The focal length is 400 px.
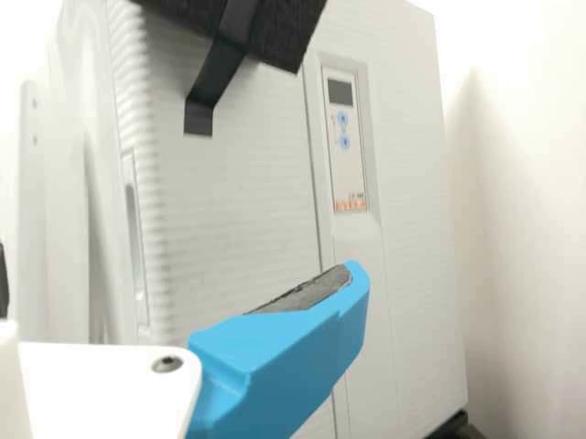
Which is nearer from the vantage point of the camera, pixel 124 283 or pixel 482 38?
pixel 124 283

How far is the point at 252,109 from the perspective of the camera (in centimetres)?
25.8

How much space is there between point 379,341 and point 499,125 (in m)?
0.24

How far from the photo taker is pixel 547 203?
1.206 feet

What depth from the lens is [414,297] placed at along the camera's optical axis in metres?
0.35

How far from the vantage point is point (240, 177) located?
0.25 meters

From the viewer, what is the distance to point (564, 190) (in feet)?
1.17

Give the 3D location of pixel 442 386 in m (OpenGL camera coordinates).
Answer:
(0.134, -0.154, -0.370)

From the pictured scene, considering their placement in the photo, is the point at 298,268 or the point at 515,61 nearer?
the point at 298,268

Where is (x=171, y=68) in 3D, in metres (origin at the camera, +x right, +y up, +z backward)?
(-0.071, 0.087, -0.229)

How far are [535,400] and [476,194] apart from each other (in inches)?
8.13

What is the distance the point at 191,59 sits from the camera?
0.24 meters

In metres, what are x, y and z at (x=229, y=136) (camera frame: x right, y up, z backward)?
(-0.042, 0.051, -0.248)

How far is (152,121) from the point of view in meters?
0.22

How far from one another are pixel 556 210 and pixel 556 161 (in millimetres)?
44

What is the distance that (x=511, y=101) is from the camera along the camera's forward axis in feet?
1.27

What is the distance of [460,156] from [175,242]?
32.6 cm

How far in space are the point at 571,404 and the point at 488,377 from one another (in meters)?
0.08

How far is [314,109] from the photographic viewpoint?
0.29 meters

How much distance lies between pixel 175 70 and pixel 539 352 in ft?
1.30
